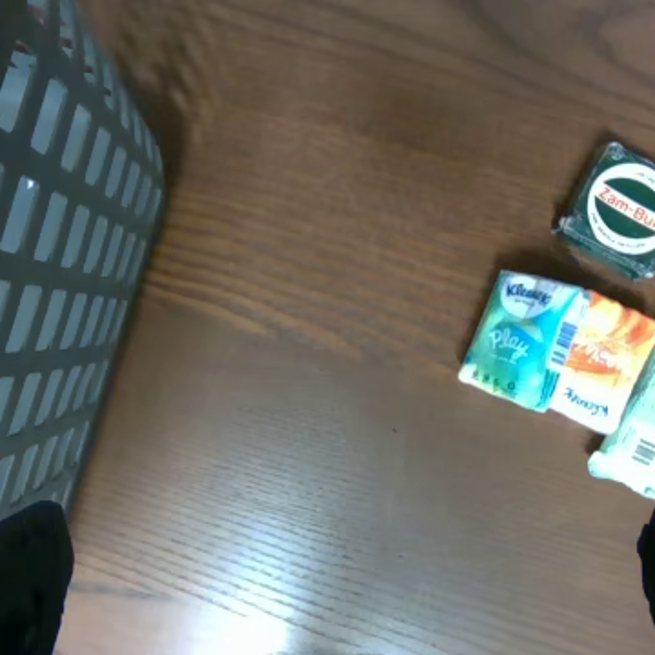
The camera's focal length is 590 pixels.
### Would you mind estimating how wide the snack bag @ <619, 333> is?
43 mm

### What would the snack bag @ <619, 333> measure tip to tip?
73 mm

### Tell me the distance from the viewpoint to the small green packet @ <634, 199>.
358 mm

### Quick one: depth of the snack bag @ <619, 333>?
351 mm

